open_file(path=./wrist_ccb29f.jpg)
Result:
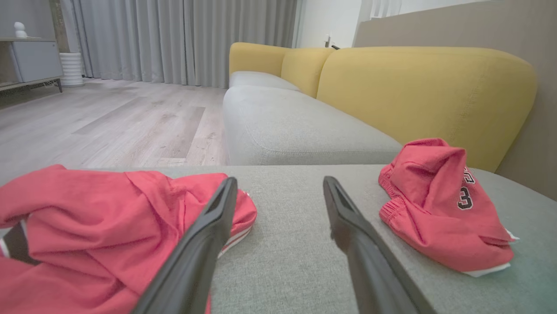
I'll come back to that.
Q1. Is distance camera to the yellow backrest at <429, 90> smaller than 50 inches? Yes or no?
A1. Yes.

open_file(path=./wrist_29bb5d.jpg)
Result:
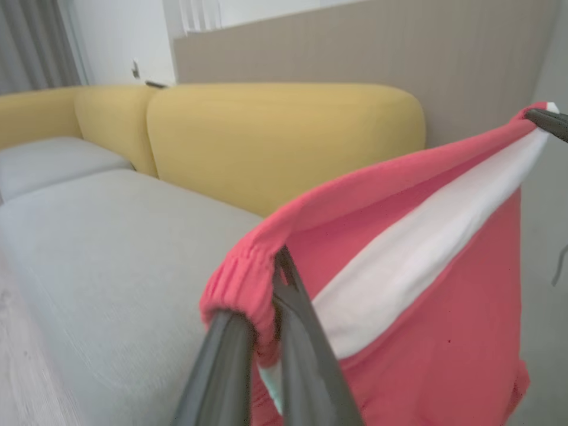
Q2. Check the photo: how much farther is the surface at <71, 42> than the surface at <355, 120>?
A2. 72.5 inches.

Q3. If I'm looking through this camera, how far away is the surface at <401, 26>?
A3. 31.0 inches.

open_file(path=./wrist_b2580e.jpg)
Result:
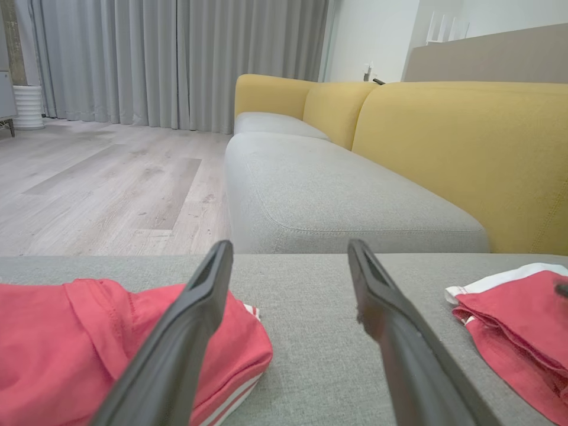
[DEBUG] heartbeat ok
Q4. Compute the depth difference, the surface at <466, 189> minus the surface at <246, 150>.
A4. -11.0 inches.

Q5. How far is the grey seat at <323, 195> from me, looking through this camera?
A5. 25.4 inches.

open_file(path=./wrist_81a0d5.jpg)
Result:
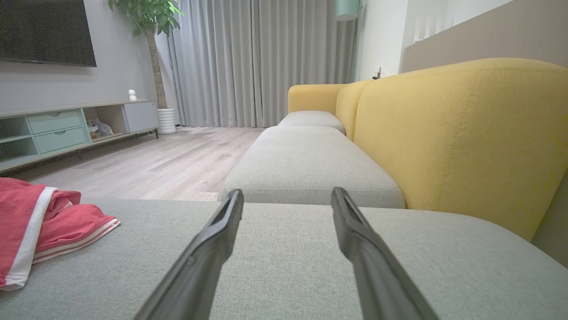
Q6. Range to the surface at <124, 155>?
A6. 85.2 inches.

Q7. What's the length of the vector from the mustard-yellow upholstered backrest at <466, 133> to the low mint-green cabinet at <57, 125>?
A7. 101.5 inches.

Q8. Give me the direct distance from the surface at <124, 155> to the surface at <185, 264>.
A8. 103.8 inches.

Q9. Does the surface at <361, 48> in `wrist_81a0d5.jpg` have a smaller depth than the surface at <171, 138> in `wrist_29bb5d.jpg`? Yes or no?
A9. No.

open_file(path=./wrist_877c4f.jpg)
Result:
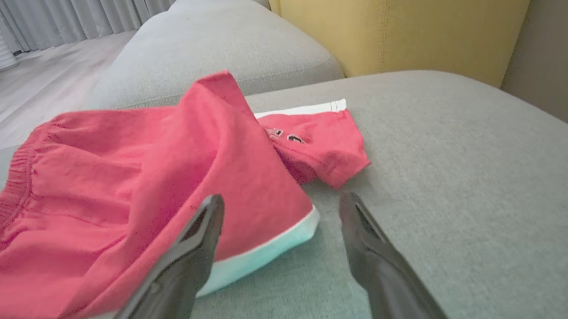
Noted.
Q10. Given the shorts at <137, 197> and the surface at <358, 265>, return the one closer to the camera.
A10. The surface at <358, 265>.

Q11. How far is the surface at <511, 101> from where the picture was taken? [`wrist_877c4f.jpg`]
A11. 13.2 inches.

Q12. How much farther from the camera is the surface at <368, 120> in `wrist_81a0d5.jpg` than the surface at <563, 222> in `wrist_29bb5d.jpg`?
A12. 11.3 inches.

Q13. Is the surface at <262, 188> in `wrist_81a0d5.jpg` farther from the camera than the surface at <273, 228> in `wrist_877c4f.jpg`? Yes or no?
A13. Yes.

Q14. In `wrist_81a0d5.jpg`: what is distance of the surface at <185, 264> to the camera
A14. 2.7 inches.

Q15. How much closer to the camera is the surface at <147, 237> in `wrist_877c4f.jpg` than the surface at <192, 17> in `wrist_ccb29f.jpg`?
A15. 111.2 inches.

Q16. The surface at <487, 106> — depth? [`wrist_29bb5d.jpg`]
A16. 28.4 inches.

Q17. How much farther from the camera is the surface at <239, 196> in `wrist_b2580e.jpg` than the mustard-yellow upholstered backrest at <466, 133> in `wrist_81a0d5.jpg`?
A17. 13.8 inches.

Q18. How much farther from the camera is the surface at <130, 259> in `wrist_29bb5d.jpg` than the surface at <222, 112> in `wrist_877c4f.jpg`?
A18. 17.4 inches.

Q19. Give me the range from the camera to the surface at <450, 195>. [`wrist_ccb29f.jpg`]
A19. 9.9 inches.

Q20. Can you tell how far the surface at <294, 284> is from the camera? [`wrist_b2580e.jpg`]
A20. 12.0 inches.

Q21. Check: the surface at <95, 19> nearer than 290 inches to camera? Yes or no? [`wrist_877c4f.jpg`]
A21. Yes.

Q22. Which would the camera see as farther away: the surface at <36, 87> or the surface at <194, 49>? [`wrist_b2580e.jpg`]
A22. The surface at <194, 49>.

